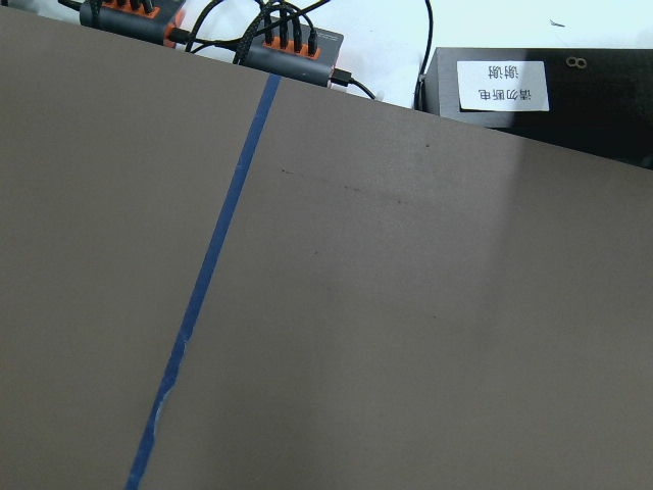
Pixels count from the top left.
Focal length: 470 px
1. Next, the distance between the spot at pixel 338,372 and the spot at pixel 111,311. In millimetres, please. Number only.
174
2. How far back from the lens is the spot at pixel 423,272, in millimetres? Number only.
361
3. depth from camera for the spot at pixel 50,49
In millimetres, please. Number only.
395
